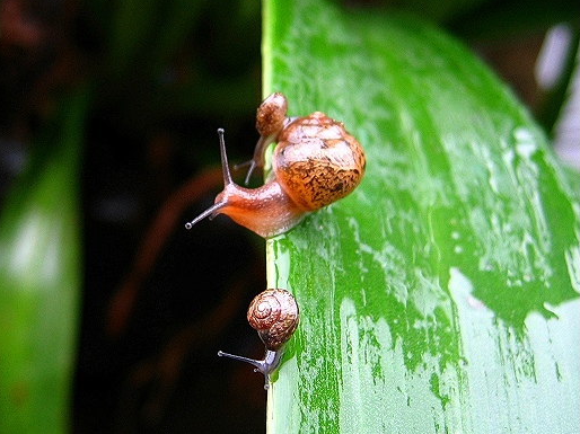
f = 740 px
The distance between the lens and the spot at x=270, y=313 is 9.3 cm.
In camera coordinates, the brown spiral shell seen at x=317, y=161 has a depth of 10.3 cm.
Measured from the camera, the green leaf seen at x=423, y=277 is 10.5 cm away.
